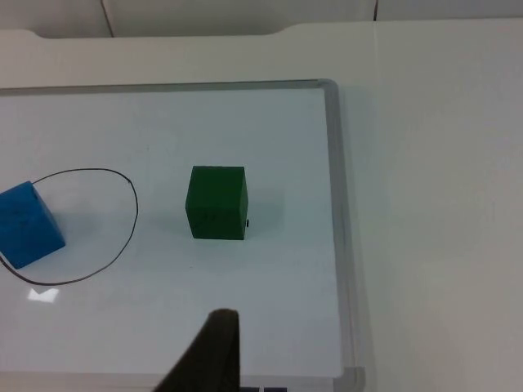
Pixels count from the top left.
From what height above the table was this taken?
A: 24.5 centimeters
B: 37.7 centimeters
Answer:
B
